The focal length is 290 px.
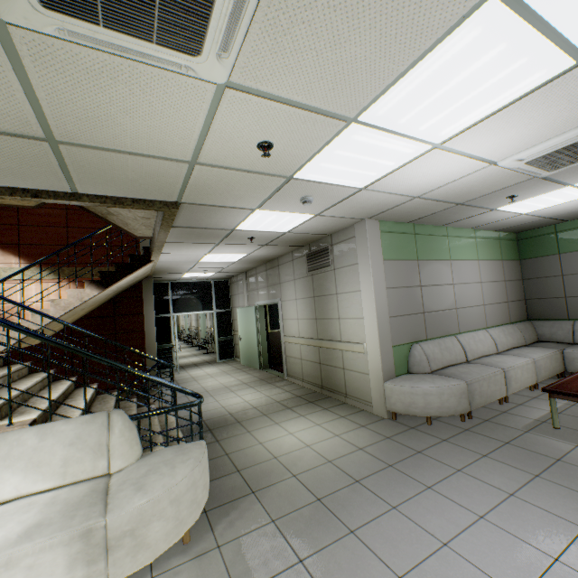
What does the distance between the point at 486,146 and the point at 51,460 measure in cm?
474

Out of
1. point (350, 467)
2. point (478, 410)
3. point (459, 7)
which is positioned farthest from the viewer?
point (478, 410)

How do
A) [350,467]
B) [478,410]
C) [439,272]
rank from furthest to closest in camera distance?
[439,272]
[478,410]
[350,467]

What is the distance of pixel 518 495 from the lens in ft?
8.83

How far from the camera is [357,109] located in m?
2.07

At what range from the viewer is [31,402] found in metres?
3.48

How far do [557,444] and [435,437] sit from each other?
133 cm

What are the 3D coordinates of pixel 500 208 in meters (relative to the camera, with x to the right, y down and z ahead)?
(3.60, -1.37, 4.91)

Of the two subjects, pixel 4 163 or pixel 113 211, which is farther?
pixel 113 211

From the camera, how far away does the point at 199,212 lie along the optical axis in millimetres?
3881

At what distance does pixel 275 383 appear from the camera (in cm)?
746

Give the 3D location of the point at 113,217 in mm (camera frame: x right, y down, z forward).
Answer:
(-3032, -1239, 4988)

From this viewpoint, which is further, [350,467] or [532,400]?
[532,400]

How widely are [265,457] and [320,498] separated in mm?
1090

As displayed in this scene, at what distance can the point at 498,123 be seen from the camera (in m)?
2.39

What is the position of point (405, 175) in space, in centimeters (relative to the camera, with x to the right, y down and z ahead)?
(131, -128, 327)

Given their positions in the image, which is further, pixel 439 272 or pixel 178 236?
pixel 439 272

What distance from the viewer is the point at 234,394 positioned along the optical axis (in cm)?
680

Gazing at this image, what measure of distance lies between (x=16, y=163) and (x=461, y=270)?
274 inches

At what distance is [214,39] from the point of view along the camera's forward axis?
1387mm

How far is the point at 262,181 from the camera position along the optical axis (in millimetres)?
3090

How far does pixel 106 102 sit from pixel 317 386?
236 inches

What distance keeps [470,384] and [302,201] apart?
368cm
